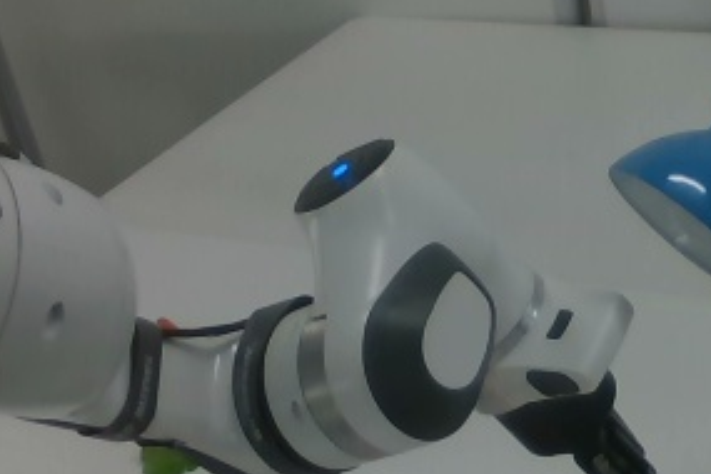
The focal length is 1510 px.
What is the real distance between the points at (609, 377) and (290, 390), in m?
0.232
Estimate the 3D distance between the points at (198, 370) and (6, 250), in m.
0.237
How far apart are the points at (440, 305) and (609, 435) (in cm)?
21.0
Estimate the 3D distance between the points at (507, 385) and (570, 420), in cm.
5.9
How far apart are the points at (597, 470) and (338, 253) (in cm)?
24.0
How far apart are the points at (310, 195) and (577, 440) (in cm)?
23.2
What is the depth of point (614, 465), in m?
0.961
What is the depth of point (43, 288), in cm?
60.9
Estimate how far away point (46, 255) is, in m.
0.611
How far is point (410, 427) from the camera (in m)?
0.802
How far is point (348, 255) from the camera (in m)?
0.817
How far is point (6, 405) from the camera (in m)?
0.638
